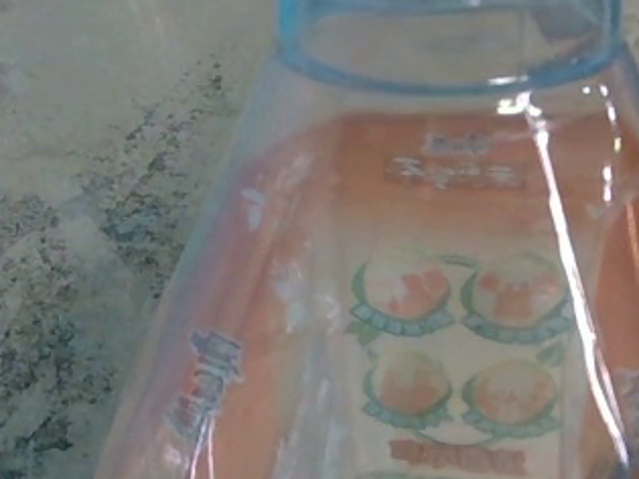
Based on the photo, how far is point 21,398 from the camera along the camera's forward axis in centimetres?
36.0

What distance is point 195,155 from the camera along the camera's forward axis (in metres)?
0.465

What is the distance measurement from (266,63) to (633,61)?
233mm

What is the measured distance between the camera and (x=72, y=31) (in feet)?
1.903

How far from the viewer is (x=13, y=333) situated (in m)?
0.387

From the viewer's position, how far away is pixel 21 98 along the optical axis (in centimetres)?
52.7

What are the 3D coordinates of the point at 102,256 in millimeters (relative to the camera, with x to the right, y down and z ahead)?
(-110, 9, 415)

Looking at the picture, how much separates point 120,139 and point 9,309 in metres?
0.131

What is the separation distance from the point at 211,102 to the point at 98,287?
0.502 feet

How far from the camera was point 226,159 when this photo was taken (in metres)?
0.459

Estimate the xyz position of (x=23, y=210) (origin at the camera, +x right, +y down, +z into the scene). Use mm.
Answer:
(-162, -16, 449)

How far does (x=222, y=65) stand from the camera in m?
0.527

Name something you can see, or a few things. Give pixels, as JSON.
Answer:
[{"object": "wide bottle", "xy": [427, 411]}]

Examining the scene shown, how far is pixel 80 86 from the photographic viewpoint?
530 mm
